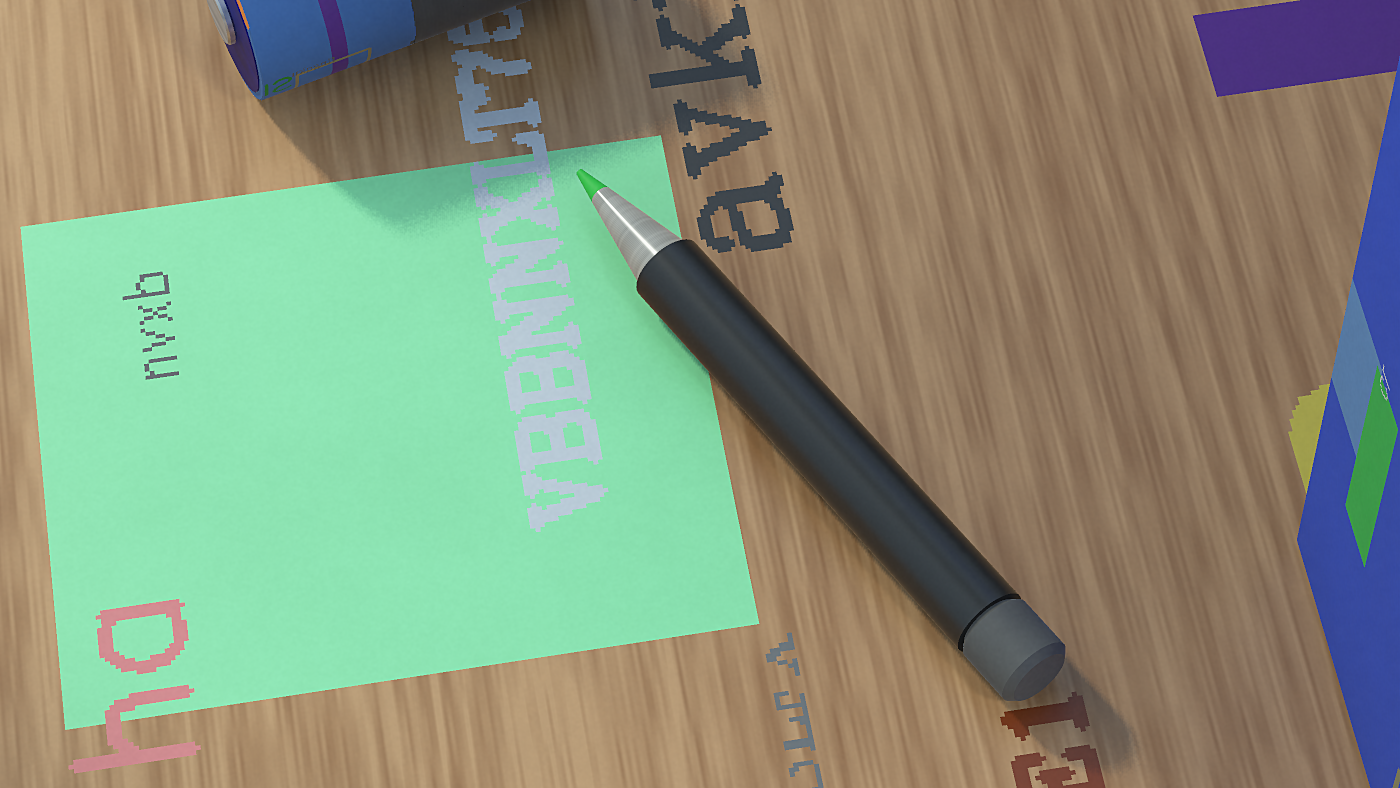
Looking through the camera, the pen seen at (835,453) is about 497 mm away.
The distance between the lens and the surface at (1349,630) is 479 mm.
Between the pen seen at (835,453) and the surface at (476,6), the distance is 85 mm.
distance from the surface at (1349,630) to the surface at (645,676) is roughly 86 mm
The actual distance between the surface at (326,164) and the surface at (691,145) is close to 49 mm.
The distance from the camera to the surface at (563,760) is 485 mm.
